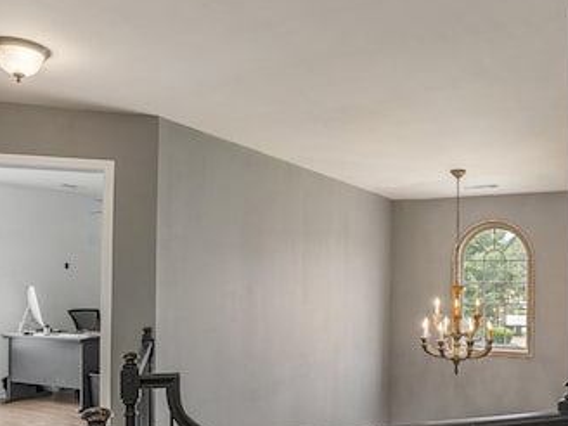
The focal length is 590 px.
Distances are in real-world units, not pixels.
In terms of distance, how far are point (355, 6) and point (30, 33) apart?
150cm

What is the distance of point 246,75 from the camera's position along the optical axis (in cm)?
338

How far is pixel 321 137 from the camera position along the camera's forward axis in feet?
15.4

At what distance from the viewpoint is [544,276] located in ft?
22.2

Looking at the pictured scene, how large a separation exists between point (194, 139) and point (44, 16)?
6.07 ft

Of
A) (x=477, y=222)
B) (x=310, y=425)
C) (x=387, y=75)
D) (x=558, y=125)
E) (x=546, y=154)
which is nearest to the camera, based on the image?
(x=387, y=75)

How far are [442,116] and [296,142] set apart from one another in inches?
53.8

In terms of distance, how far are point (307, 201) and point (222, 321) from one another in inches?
68.4

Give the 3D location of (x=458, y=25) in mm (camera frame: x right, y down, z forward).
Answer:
(759, -814, 2544)

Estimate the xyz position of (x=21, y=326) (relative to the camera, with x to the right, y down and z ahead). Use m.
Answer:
(-3.07, 1.38, 7.57)

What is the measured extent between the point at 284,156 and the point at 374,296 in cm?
274

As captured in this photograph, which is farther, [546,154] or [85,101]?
[546,154]

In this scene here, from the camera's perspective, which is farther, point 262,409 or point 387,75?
point 262,409

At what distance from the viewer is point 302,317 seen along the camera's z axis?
19.2 feet

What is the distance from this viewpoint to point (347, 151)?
202 inches

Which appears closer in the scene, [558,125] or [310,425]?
[558,125]

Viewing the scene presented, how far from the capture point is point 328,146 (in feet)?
16.4

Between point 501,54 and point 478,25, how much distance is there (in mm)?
365

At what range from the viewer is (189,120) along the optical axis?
4.34m

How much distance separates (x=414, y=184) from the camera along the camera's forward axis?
662 cm

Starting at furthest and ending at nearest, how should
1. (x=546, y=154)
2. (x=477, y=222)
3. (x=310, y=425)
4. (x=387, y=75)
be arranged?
(x=477, y=222) > (x=310, y=425) > (x=546, y=154) > (x=387, y=75)

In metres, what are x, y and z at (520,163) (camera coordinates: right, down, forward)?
(2.21, -0.47, 5.29)

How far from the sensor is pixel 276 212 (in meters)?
5.49
